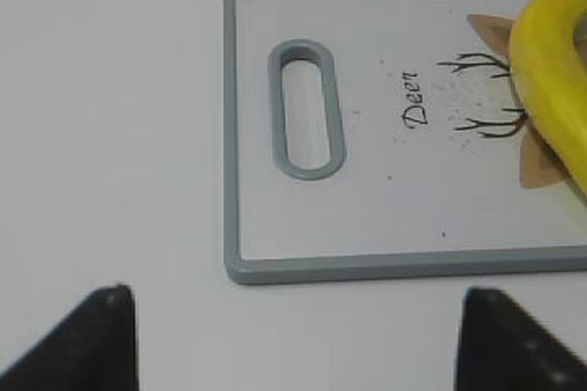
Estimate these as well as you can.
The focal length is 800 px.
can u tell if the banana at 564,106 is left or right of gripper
right
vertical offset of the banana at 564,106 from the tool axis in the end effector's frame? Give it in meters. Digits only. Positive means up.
-0.06
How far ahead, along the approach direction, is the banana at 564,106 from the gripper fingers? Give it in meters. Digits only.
0.30
